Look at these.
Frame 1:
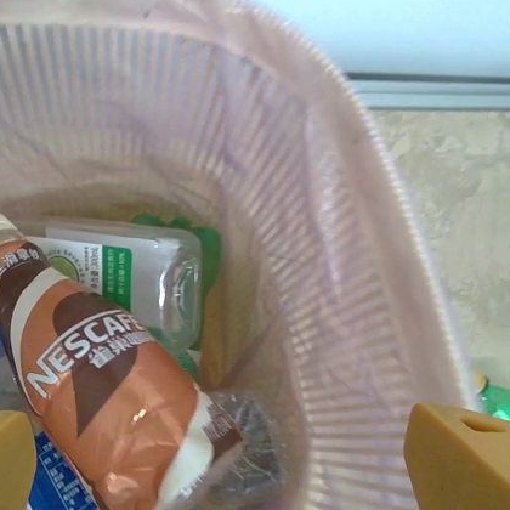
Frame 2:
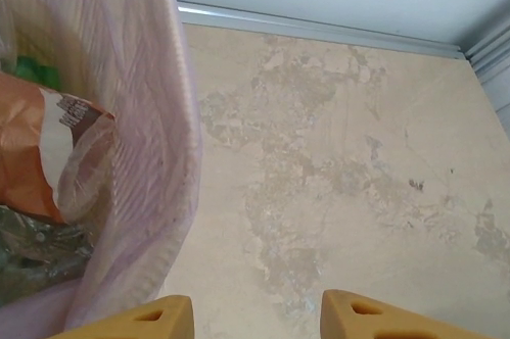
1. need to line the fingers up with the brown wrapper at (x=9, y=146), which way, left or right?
left
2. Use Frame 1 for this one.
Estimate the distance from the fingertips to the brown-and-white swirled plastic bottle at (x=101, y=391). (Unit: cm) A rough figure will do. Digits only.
9
